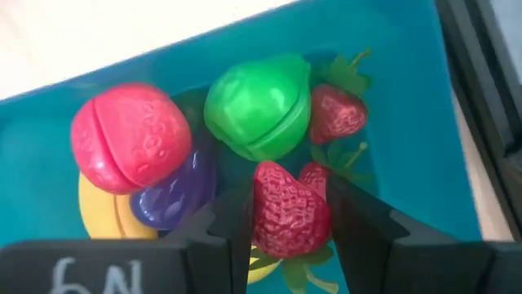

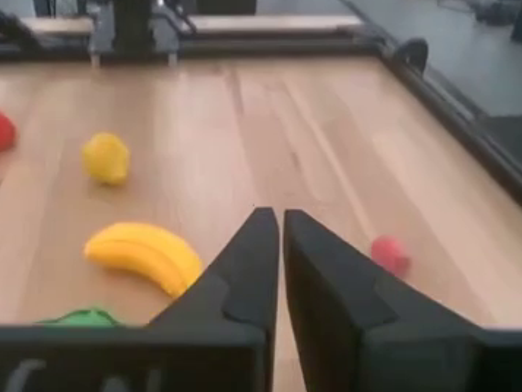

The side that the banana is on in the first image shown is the left.
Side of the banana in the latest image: left.
